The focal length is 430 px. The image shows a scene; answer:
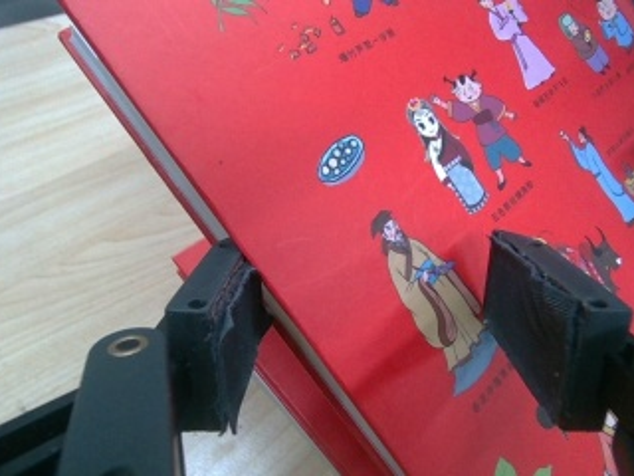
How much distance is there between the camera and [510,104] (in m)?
0.111

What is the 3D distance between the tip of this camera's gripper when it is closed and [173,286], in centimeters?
13.3

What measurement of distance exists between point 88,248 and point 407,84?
0.191m

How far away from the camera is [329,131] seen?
0.295 ft

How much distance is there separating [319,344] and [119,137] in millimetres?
245

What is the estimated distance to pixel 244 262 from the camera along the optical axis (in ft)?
0.274

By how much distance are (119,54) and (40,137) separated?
23.7 cm

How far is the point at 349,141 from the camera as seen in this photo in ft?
0.299

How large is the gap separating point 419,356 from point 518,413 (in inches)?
1.09

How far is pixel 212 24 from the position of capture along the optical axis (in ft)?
0.280

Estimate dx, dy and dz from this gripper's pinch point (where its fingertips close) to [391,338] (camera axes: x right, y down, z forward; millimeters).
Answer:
(2, 13, -26)

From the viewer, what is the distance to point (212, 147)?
82mm

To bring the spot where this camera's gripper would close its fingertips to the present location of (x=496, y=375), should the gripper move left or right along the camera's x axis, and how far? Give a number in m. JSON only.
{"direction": "right", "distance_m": 0.026}

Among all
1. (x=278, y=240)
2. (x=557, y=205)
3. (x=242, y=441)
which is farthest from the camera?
(x=242, y=441)

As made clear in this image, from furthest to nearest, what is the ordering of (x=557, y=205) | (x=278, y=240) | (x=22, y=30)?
(x=22, y=30), (x=557, y=205), (x=278, y=240)

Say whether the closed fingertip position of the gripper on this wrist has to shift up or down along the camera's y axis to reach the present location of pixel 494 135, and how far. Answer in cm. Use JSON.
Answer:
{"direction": "up", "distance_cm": 3.3}

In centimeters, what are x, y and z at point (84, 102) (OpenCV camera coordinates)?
(-15.7, -9.2, 29.4)

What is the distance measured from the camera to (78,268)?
0.216m

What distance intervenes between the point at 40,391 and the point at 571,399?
196 millimetres

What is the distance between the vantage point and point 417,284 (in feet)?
0.297

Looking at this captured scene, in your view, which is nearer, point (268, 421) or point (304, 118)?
point (304, 118)

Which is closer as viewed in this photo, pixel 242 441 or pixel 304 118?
pixel 304 118

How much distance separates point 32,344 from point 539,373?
0.669 ft

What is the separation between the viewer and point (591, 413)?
67 mm

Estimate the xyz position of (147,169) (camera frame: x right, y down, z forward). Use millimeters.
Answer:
(-102, -41, 261)

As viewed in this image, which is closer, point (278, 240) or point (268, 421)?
point (278, 240)

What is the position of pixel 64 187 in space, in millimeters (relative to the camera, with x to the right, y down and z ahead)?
(-143, -29, 247)
